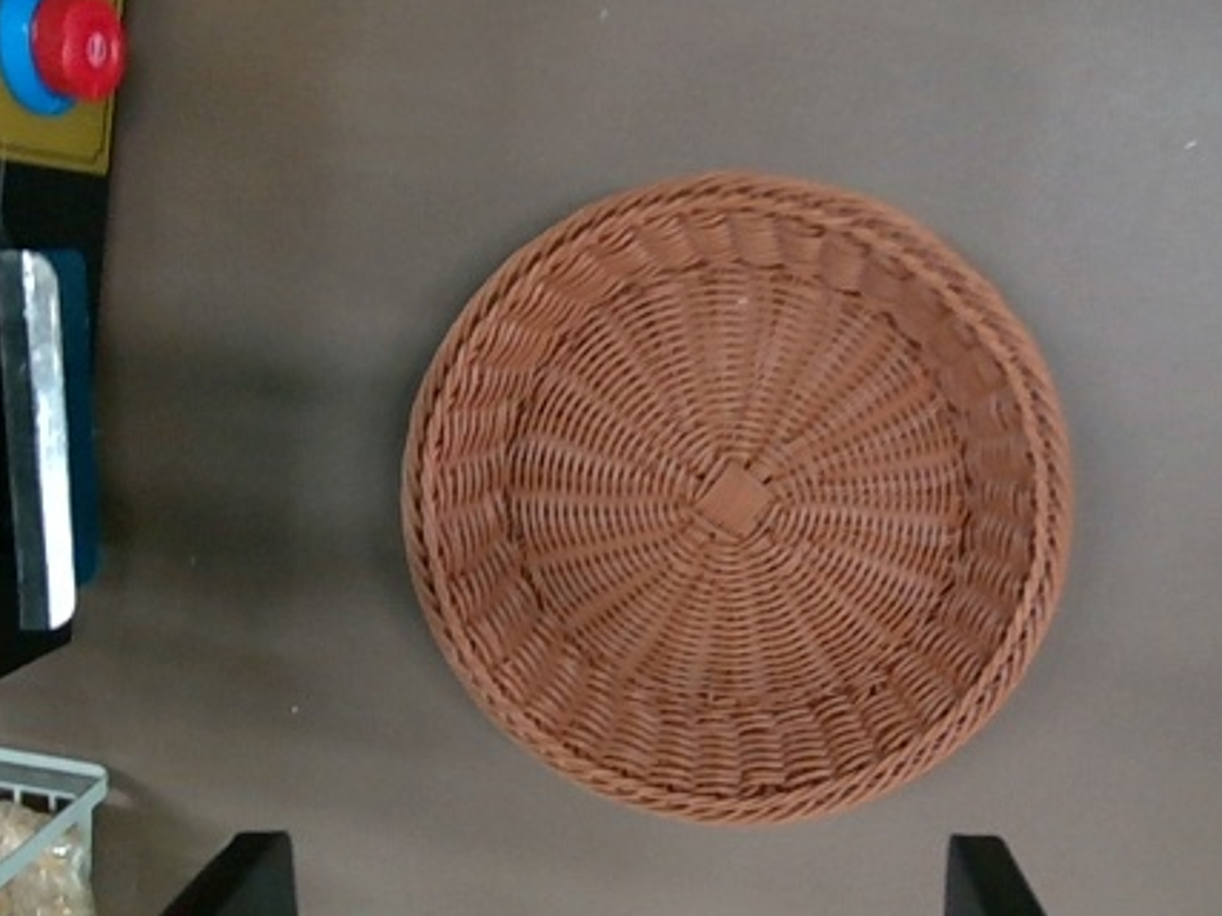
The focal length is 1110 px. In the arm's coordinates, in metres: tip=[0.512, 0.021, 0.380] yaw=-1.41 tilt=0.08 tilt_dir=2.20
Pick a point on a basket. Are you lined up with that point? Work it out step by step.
Basket: pixel (739, 479)
Going straight down, the gripper lands at: (738, 451)
Offset right in the picture ~ 0.000 m
Offset up in the picture ~ -0.012 m
Picture right, in the arm's axes = (cos(yaw), sin(yaw)) = (cos(-1.41), sin(-1.41)) = (0.160, -0.987)
Picture up, in the arm's axes = (-sin(yaw), cos(yaw)) = (0.987, 0.160)
Move = offset right * picture right + offset up * picture up = 0.000 * (0.160, -0.987) + (-0.012) * (0.987, 0.160) = (-0.012, -0.002) m
New position = tip + move = (0.512, 0.021) + (-0.012, -0.002) = (0.500, 0.019) m
Distance to move = sqrt((-0.012)**2 + (-0.002)**2) = 0.012 m
Lined up (within 0.02 m)? 0.012 < 0.02, so yes
